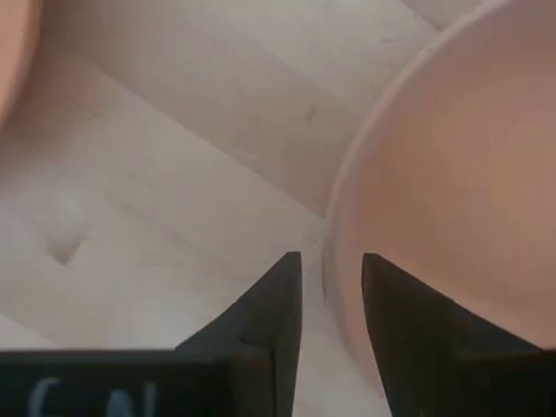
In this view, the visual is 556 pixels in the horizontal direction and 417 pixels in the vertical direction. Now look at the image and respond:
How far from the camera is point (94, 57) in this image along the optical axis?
0.160 m

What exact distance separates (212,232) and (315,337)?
0.250 feet

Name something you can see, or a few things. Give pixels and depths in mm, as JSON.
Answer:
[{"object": "pale-orange bowl", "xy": [513, 174], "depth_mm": 142}]

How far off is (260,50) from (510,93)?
3.90 inches

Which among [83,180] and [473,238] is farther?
[83,180]

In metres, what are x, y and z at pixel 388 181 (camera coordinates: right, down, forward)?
(0.045, -0.011, 0.151)

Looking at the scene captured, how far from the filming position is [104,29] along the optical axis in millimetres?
156

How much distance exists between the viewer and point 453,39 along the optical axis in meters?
0.139

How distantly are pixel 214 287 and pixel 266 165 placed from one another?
0.223 feet

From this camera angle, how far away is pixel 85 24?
0.157m

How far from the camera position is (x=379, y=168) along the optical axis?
0.494ft

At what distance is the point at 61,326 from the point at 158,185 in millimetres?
98

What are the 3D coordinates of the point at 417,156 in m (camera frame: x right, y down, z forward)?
(0.056, -0.021, 0.147)

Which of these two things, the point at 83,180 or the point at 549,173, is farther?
the point at 83,180

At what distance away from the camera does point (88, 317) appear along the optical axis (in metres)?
0.201

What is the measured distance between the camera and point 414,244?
0.508 ft

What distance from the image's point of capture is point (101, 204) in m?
0.181
